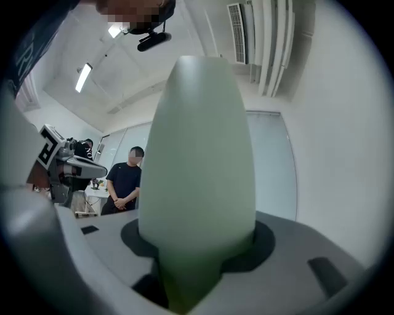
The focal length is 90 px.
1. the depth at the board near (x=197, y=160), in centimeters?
6.0 cm
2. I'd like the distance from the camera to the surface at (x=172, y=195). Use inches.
2.4 in
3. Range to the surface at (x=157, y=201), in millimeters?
61 mm
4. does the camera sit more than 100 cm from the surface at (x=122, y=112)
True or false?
True
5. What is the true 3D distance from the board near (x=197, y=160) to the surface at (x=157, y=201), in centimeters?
4.2 cm
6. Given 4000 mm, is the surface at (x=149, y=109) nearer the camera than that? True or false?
True
